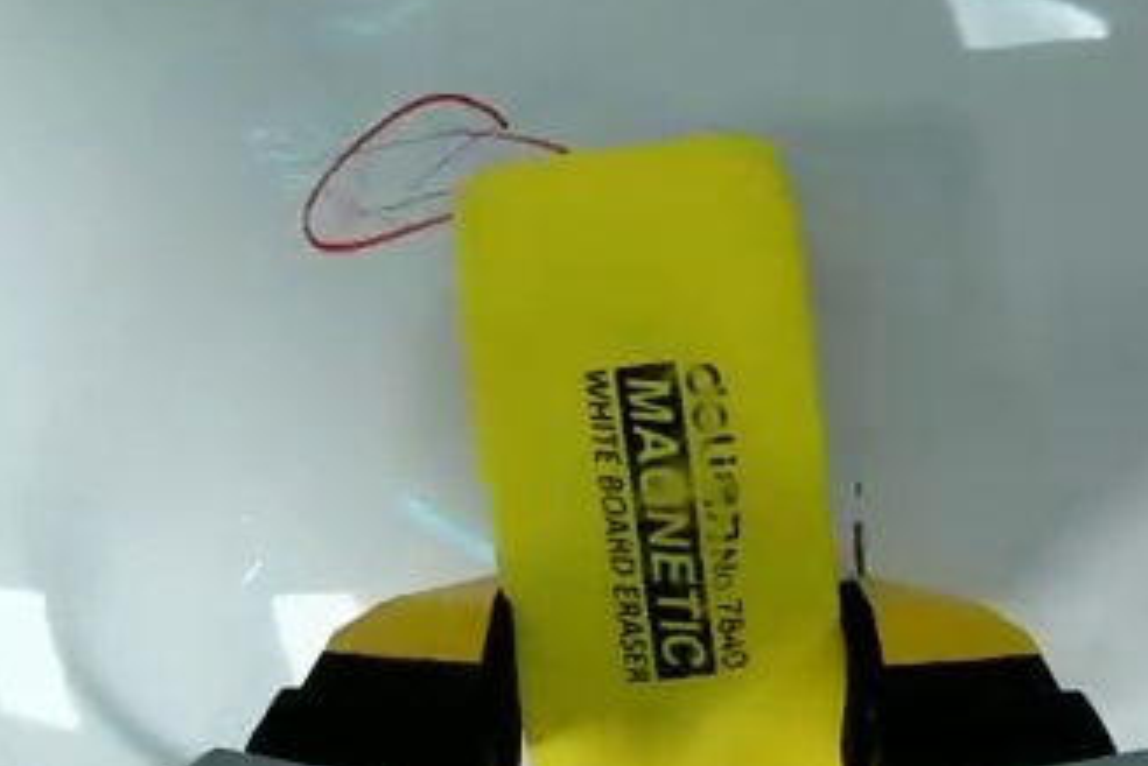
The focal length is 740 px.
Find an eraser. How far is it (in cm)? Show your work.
Location: (645, 473)
Endpoints: (493, 517), (827, 481)
Size in pixels = √((827 − 493)² + (517 − 481)²) = 336 px
Actual size ≈ 4.5 cm
Distance = focal length × actual size ÷ size in pixels = 740 × 4.5 ÷ 336 = 9.9 cm
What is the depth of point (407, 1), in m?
0.14
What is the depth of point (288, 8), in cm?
14.4
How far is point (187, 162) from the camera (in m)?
0.14
